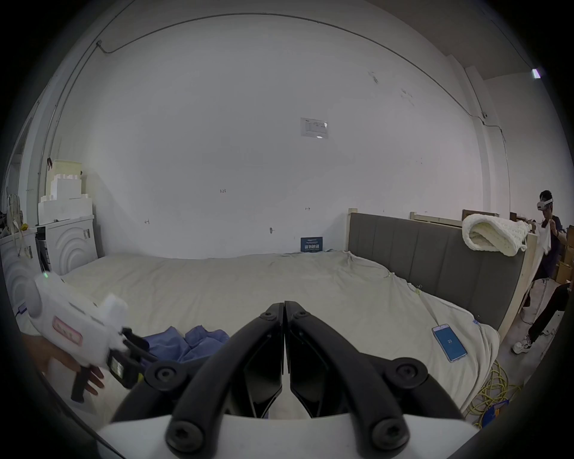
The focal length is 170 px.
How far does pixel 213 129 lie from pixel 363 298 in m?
1.360

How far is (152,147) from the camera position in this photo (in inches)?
36.45

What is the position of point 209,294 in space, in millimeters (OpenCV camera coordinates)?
(-320, 265, 620)

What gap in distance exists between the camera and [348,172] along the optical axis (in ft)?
4.149

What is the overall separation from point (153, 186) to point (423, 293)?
1711 millimetres

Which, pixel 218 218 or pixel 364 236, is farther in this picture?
pixel 218 218

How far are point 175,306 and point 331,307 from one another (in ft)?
1.888

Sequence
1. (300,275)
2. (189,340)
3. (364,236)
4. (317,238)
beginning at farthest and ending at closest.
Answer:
(317,238)
(364,236)
(300,275)
(189,340)

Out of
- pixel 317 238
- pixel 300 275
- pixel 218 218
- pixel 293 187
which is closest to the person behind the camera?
pixel 300 275

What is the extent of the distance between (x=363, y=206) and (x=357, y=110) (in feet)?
2.911

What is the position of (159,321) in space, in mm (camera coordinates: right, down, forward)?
(-420, 300, 399)

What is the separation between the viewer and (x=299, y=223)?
1.250 m

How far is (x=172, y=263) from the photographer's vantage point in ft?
3.084

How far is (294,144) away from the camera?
1155 mm

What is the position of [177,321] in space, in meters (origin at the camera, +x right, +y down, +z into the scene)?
(-0.356, 0.298, 0.424)

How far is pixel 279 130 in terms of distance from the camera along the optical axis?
3.661 ft

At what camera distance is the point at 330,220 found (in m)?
1.295

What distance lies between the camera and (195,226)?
3.611 ft

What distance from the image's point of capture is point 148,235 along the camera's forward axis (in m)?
1.028

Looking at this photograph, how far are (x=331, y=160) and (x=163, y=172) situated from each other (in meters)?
1.278

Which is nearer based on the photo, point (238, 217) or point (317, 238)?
point (238, 217)

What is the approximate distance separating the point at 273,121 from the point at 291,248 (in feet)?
3.185

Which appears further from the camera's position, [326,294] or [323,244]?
[323,244]
